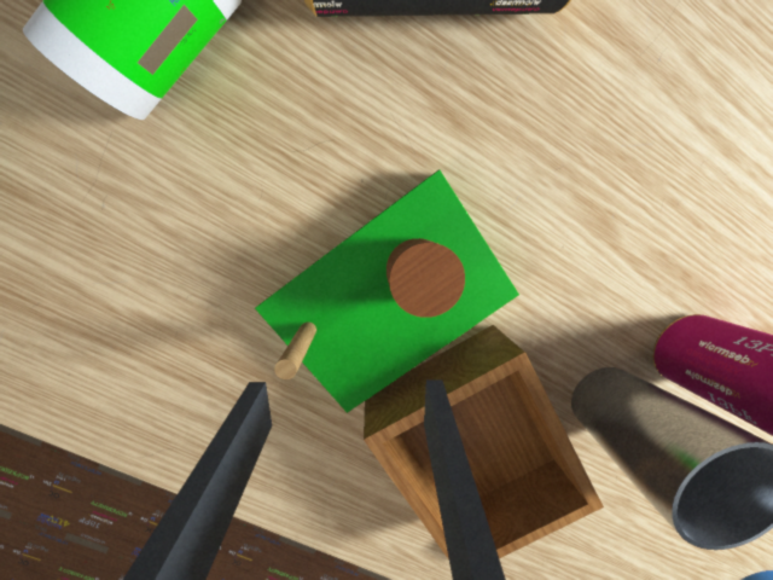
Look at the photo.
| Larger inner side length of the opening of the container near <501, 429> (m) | 0.112 |
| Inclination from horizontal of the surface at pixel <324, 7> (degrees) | 87 |
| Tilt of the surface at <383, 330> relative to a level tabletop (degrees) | 0 |
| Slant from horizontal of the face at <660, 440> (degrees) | 86 |
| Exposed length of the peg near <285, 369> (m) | 0.052 |
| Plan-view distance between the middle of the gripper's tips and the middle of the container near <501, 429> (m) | 0.127 |
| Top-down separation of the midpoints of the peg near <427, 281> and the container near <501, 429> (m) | 0.132 |
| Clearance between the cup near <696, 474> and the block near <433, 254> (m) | 0.093 |
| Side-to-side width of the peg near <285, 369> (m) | 0.010 |
